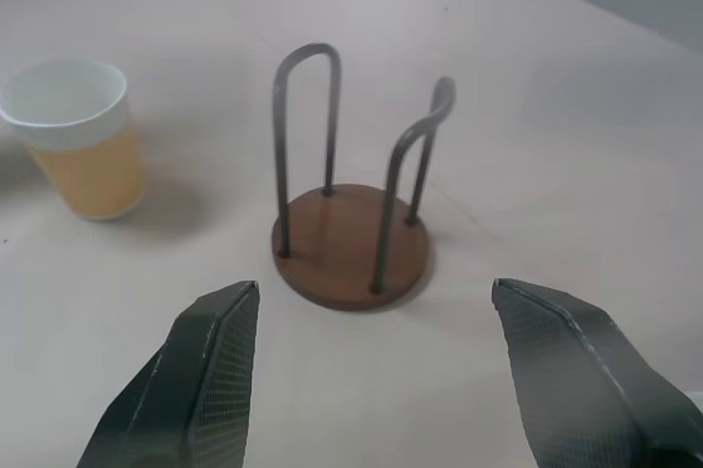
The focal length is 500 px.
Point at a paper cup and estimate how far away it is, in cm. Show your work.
Location: (97, 159)
Endpoints: (41, 167), (126, 101)
Span in the image = sqrt((126 - 41)^2 + (167 - 101)^2) = 108 px
Real span: about 6.7 cm
Depth = focal length * real span / span in the image = 500 * 6.7 / 108 = 31.0 cm
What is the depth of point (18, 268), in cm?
31.2
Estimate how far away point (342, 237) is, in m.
0.328
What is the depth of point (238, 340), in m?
0.083
